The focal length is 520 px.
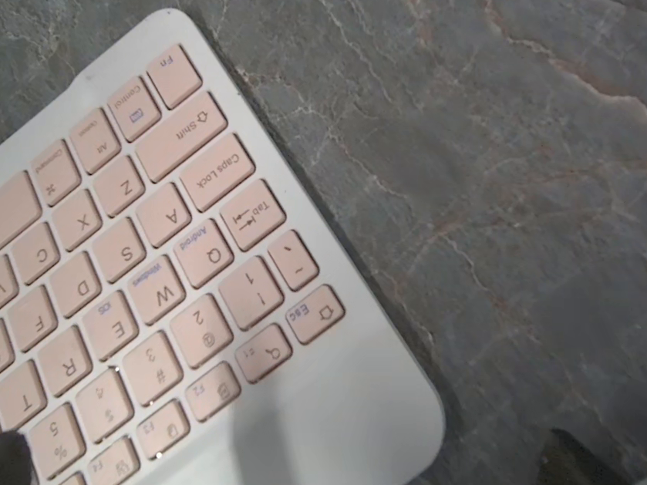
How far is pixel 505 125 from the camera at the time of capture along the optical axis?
0.14m

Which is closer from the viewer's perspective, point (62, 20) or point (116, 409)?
point (116, 409)

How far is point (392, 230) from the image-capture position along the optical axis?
14.3 centimetres

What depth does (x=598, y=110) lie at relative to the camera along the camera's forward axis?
138 mm

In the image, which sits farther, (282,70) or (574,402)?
(282,70)

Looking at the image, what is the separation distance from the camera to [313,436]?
0.452 ft

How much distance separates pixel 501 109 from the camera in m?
0.14

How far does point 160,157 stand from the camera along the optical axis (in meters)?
0.16

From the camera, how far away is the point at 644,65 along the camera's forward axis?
0.450 feet

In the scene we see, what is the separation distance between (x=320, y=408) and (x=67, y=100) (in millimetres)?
129

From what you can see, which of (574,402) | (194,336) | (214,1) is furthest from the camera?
(214,1)

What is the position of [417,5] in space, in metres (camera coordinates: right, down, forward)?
(0.028, -0.067, 0.153)

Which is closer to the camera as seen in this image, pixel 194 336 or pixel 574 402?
pixel 574 402

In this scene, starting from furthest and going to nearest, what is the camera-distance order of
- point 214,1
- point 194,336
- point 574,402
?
point 214,1, point 194,336, point 574,402

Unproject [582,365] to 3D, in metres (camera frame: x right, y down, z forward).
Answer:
(0.059, 0.025, 0.129)

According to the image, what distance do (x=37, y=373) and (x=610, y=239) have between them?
0.538 feet

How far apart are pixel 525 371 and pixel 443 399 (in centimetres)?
2.0

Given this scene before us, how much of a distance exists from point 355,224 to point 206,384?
58mm

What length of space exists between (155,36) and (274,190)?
2.74 inches

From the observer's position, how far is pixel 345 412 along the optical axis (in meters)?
0.14

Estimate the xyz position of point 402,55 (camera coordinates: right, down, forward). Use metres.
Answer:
(0.023, -0.052, 0.151)

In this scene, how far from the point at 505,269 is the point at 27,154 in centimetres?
15.8

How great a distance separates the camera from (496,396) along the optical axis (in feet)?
0.43
